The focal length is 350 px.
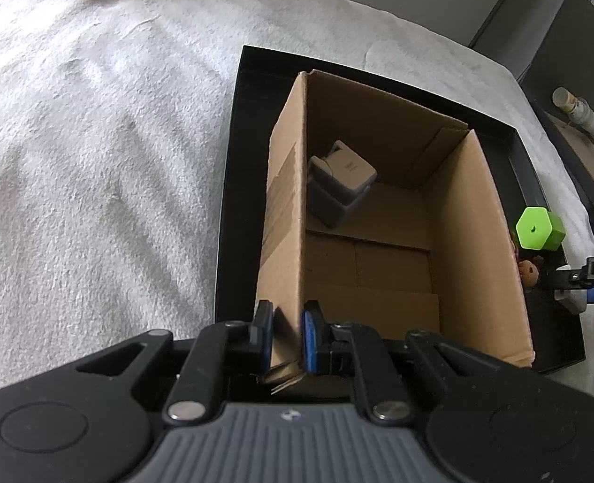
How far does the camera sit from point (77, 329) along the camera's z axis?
20.3 centimetres

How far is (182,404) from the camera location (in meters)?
0.061

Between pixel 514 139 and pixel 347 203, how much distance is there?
0.373 meters

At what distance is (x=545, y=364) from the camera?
0.986 ft

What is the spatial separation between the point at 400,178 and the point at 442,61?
0.429m

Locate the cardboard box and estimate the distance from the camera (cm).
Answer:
[388, 211], 30.8 cm

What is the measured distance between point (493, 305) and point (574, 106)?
945 mm

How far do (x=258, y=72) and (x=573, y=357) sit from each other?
506 millimetres

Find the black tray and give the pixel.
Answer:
[237,145]

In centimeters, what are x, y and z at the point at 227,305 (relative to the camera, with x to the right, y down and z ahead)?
(-4.6, 4.2, 22.5)

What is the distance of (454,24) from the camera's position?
1.432 meters

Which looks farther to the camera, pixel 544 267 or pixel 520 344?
pixel 544 267

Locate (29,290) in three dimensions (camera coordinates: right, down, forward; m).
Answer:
(-0.198, 0.039, 0.201)

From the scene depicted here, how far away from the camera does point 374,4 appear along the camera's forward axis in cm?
138.9

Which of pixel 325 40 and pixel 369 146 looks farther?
pixel 325 40

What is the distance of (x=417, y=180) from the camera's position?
1.043ft

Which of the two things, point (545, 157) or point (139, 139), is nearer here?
point (139, 139)

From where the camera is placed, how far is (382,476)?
1.79 inches

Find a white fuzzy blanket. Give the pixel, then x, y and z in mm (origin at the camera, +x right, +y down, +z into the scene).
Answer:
(60, 122), at (-232, -114, 269)

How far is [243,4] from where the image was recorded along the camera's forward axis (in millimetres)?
476
